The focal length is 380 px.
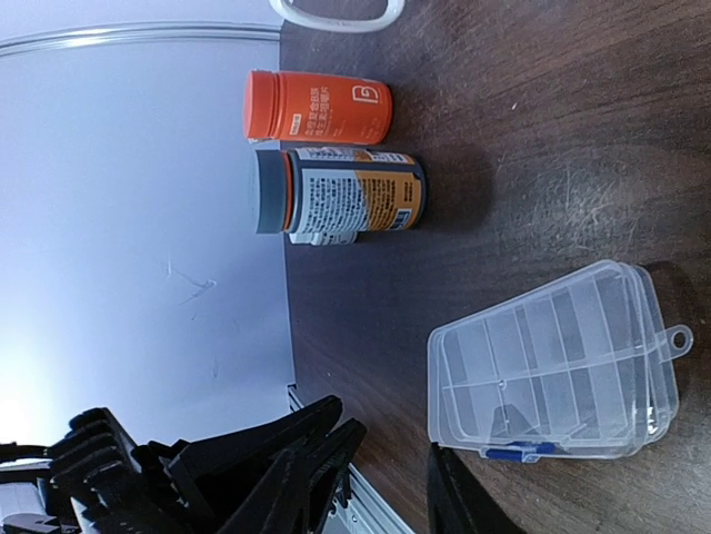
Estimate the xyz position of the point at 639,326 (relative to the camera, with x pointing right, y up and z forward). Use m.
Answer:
(0.102, -0.023, 0.110)

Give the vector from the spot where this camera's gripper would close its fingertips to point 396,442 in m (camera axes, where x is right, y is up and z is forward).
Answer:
(0.029, -0.101, 0.213)

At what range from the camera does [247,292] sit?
671mm

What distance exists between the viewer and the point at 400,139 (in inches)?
10.46

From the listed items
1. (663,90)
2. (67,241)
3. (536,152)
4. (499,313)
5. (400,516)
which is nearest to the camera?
(663,90)

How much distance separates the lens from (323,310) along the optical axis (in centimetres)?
46.2

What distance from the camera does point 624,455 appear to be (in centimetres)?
11.4

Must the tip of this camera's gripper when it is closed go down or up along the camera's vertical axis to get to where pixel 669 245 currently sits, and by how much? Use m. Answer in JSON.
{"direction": "up", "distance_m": 0.061}

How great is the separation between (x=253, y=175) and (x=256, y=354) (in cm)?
53.5

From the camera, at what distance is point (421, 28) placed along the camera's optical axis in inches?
8.78

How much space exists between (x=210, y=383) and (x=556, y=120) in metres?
0.682

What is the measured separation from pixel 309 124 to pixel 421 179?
0.291ft

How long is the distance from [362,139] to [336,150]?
0.062m

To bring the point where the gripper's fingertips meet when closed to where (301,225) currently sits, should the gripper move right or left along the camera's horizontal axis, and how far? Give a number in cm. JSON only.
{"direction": "left", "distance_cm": 3.6}

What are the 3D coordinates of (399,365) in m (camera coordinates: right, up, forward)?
(0.031, -0.080, 0.292)

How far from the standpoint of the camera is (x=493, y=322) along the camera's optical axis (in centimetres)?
19.0

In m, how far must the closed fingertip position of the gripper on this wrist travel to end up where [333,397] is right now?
0.089

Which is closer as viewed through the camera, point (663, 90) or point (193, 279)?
point (663, 90)

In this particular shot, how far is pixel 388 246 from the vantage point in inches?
11.61

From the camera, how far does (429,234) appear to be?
0.242m

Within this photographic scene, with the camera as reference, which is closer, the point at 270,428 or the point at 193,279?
the point at 270,428

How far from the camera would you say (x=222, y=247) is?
654 millimetres

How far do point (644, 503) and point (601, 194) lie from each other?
0.129 meters

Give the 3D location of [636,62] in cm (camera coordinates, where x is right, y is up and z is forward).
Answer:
(10.3, 7.5, 10.0)

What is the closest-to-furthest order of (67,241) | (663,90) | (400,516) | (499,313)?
(663,90) → (499,313) → (400,516) → (67,241)

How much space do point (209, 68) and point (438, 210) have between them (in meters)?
0.645
